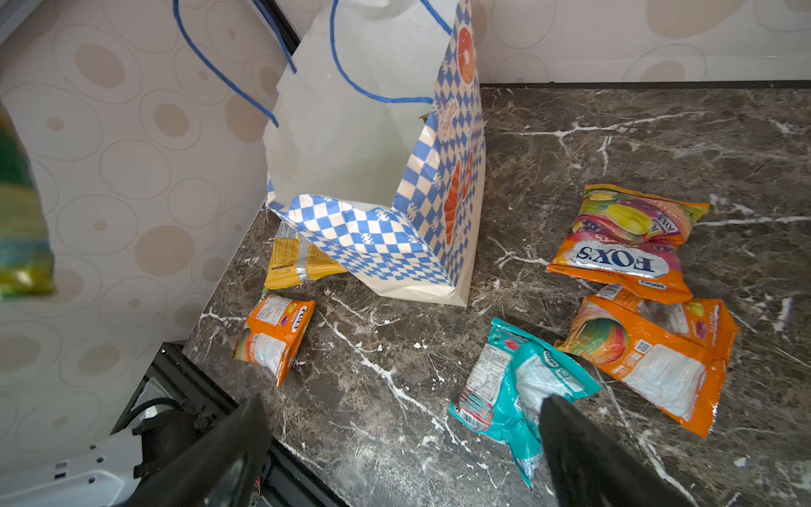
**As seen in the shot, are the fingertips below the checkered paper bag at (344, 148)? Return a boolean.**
true

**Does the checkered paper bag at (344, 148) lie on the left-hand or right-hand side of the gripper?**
left

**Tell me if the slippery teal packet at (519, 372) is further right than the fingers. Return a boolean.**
true

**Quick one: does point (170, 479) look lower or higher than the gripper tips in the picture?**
lower

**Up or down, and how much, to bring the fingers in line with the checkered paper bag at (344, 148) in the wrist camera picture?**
up: 1.3 inches

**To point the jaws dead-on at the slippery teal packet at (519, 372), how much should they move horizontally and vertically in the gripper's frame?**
right: 5.4 inches and down: 7.3 inches

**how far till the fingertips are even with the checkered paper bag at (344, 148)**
13.1 inches

